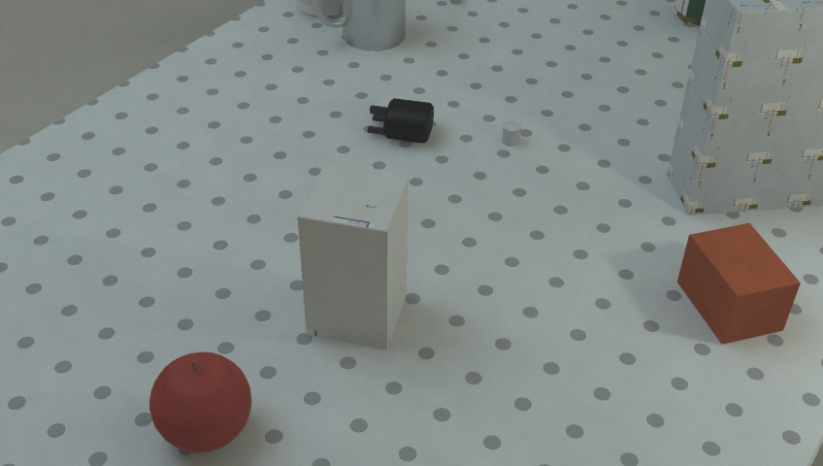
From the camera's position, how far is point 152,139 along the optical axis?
1.032 metres

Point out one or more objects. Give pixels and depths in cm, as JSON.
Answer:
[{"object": "plug", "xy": [404, 120], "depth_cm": 101.3}]

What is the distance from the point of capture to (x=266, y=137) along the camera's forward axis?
40.86 inches

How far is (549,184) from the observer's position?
3.232 ft

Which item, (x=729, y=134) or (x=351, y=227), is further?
(x=729, y=134)

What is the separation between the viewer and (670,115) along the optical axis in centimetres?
107.9

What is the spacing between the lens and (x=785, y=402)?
78.4 centimetres

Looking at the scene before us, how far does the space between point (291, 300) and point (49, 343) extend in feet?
0.647

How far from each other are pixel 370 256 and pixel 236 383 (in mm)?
134

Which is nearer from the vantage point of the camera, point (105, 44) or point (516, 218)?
point (516, 218)

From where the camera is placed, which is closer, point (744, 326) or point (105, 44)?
point (744, 326)

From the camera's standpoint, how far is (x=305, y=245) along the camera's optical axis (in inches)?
30.09

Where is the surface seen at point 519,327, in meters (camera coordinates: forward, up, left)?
(0.840, -0.078, -0.089)

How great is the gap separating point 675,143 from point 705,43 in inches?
4.57

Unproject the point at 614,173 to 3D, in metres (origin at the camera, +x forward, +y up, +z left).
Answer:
(1.001, 0.059, -0.200)

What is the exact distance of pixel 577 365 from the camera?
809 mm

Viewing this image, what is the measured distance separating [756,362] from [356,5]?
58.7cm

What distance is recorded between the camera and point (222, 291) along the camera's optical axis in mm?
867
